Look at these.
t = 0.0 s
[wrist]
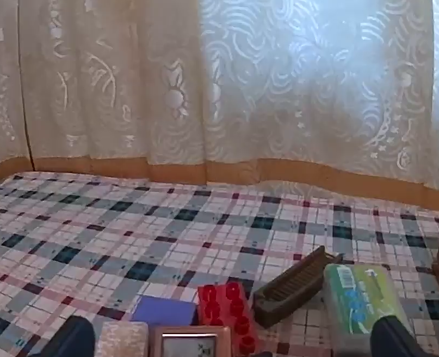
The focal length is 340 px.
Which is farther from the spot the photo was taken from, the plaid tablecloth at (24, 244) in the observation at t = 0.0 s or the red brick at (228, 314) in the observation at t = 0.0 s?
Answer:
the plaid tablecloth
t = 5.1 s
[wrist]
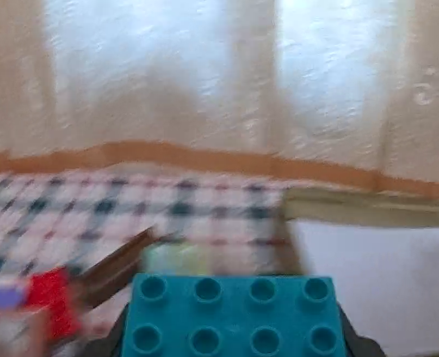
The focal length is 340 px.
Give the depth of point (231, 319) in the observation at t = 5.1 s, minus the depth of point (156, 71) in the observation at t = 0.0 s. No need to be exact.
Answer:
-0.30 m
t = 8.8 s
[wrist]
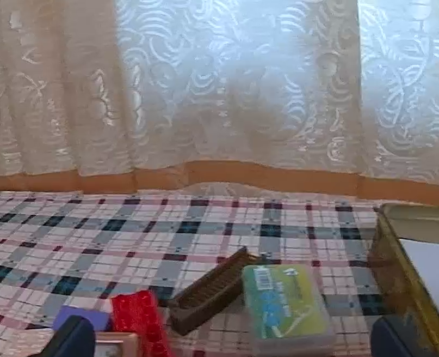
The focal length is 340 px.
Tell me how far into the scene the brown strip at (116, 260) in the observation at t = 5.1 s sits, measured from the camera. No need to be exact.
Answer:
0.25 m
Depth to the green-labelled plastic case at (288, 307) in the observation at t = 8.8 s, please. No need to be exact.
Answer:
0.19 m
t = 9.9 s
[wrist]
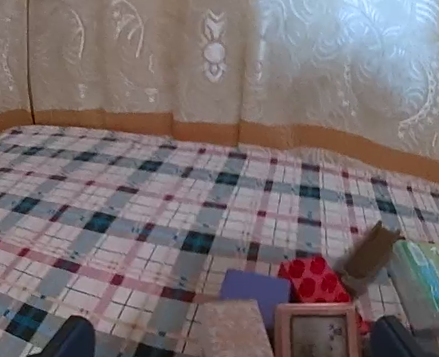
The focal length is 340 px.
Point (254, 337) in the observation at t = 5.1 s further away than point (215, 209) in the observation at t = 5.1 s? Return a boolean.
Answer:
false
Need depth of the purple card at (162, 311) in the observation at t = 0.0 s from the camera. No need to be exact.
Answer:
0.19 m
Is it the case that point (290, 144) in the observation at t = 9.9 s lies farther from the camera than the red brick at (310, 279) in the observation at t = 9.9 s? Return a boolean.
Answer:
true
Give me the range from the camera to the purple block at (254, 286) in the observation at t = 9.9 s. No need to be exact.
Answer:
0.18 m
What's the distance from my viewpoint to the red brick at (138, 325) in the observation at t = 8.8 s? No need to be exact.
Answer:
0.19 m
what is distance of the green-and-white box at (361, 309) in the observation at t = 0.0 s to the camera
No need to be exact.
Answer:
0.19 m
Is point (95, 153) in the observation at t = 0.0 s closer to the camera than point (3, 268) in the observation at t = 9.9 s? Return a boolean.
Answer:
false
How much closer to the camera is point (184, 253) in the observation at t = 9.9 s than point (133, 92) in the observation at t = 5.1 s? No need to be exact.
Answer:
0.17 m
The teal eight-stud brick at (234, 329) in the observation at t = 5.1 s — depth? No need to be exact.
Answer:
0.08 m
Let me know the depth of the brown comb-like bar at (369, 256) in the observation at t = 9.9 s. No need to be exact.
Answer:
0.22 m
